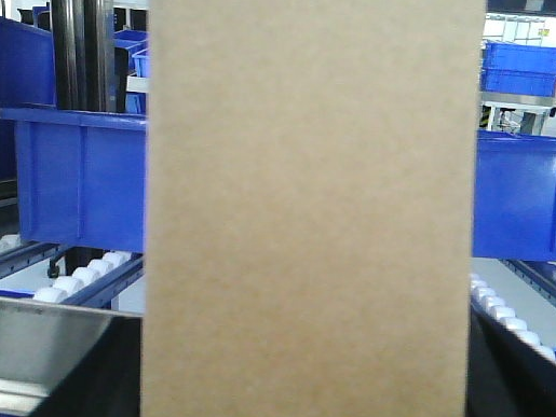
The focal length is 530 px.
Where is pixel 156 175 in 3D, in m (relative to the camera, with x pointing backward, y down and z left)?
(-0.077, -0.005, 0.018)

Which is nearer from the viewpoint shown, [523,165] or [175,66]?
[175,66]

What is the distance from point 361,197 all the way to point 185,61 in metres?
0.03

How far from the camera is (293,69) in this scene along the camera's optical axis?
0.239 ft

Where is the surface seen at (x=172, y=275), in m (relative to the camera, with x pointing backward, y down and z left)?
(-0.077, 0.010, 0.015)

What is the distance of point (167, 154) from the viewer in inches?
3.00

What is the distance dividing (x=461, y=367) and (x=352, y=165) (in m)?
0.03

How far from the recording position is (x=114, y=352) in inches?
3.62

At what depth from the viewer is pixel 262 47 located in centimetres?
7.3

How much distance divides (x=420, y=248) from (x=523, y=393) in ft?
0.10

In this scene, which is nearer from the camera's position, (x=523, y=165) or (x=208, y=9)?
(x=208, y=9)

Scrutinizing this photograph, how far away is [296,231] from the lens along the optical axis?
76 mm

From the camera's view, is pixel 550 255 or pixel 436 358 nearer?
pixel 436 358

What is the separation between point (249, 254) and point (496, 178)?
0.72m

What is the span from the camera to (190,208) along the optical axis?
0.251 feet

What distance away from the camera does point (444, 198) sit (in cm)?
7.6

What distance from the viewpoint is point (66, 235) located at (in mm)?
682

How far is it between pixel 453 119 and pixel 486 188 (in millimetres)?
704

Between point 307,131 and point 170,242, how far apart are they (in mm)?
25

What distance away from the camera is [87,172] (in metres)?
0.68

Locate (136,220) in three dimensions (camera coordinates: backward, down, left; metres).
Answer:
(-0.677, 0.015, 0.178)
